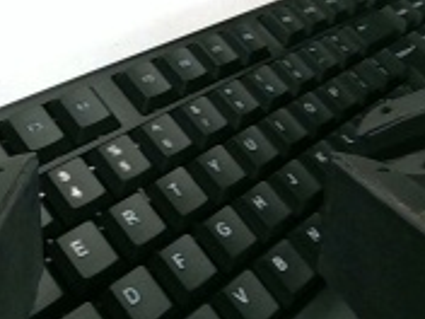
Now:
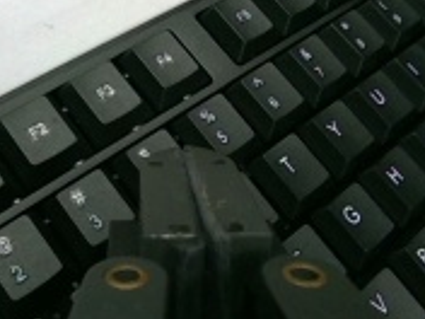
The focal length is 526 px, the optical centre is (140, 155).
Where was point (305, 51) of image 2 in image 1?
[195, 108]
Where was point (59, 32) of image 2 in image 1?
[3, 85]
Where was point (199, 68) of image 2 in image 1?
[110, 115]
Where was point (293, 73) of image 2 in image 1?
[185, 123]
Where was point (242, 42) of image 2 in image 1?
[146, 98]
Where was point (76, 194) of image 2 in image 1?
hidden
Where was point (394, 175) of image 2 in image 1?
[259, 202]
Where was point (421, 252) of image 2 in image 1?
[276, 259]
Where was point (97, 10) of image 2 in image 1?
[36, 71]
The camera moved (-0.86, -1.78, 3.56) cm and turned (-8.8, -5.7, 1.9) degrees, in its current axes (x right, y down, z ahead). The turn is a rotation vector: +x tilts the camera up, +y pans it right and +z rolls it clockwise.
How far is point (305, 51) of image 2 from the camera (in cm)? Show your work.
Match in image 1: (195, 108)
Lens distortion: small
With the camera's turn undone = (195, 108) rotated by (8.8, 5.7, -1.9) degrees = (248, 21)
Disparity in x = 248 − 305 = -57 px
Pixels from centre = 248 − 140 = 108 px
Depth = (focal length × move right − pixels from centre × move ahead) / disparity = (526 × (-0.86) − 108 × 3.56) / (-57) = (-452.36 − 384.48) / (-57) = -836.84 / (-57) = 14.7 cm
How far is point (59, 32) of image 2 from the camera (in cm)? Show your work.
Match in image 1: (3, 85)
Lens distortion: small
With the camera's turn undone = (3, 85) rotated by (8.8, 5.7, -1.9) degrees = (51, 7)
Disparity in y = 7 − 32 = -25 px
Pixels from centre = 7 − 155 = -148 px
Depth = (focal length × move down − pixels from centre × move ahead) / disparity = (526 × (-1.78) − (-148) × 3.56) / (-25) = (-936.28 − (-526.88)) / (-25) = -409.4 / (-25) = 16.4 cm
